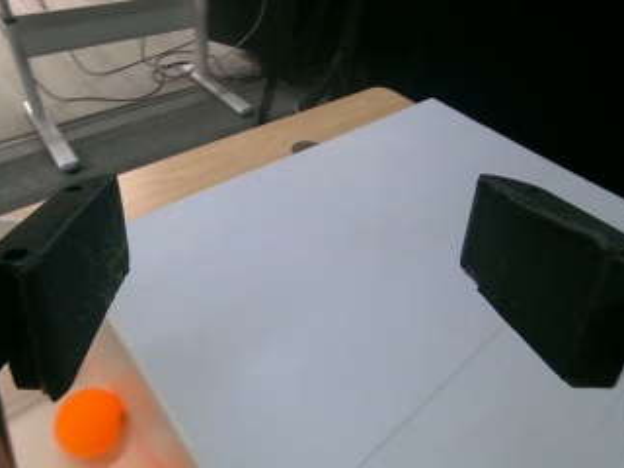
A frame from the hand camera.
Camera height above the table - 30.2cm
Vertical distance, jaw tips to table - 23.1cm
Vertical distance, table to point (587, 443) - 0.0cm
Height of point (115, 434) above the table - 1.5cm
